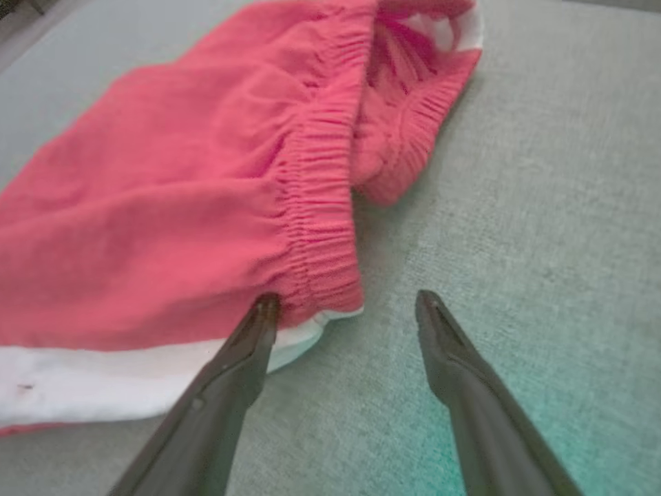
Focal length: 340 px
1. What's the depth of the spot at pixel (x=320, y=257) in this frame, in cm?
10.0
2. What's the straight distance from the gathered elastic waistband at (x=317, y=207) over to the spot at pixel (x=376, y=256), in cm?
3.7
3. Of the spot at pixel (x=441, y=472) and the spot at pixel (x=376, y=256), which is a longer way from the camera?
spot at pixel (x=376, y=256)
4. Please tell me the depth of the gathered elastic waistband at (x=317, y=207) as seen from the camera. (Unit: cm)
10.2
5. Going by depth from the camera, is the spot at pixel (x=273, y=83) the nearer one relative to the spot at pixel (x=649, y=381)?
no
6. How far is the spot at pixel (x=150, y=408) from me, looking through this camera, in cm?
11.1
